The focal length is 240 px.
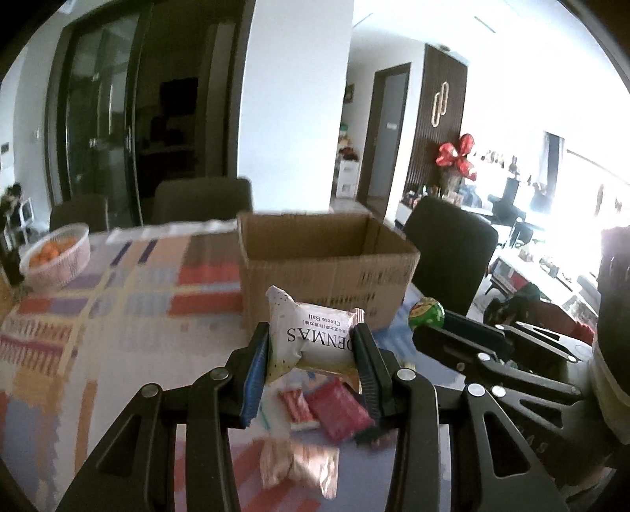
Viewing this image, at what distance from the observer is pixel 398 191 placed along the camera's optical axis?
2554mm

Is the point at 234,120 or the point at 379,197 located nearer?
the point at 234,120

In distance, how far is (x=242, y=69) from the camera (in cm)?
96.9

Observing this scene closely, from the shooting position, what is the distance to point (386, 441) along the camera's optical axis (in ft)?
0.730

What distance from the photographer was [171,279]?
0.440 metres

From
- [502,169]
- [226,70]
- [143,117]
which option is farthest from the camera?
[502,169]

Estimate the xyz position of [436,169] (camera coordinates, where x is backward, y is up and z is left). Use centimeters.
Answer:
(-236.9, 113.1, -143.5)

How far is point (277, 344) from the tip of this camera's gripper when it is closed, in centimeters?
3.0

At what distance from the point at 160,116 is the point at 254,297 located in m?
3.077

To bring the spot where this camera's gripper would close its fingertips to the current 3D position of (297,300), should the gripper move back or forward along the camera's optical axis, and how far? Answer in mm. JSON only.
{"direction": "forward", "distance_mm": 156}

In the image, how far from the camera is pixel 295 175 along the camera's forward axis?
1.418m

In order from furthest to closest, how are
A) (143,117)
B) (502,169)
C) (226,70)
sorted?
1. (502,169)
2. (143,117)
3. (226,70)

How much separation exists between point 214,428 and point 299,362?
2.26 inches

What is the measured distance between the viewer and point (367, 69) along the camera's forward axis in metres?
2.769

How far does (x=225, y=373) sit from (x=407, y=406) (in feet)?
0.208

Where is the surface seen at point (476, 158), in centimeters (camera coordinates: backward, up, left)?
(-229.6, 136.6, -205.7)

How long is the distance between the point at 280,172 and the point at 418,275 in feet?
3.289

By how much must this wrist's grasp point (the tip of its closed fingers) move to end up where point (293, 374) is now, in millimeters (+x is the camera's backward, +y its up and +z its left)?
(-174, -109, 25)

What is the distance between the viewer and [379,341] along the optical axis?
36.8 cm

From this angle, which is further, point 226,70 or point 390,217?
point 390,217

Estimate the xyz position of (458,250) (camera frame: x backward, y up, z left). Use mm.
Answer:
(-709, 59, -493)

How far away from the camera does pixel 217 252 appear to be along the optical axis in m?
0.547

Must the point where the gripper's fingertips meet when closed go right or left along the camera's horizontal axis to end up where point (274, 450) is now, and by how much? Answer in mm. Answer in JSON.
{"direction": "left", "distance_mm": 39}

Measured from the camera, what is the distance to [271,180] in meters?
1.398

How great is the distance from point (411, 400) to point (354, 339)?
1.92 inches

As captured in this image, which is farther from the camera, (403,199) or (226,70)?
(403,199)

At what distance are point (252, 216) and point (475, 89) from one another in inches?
128.13
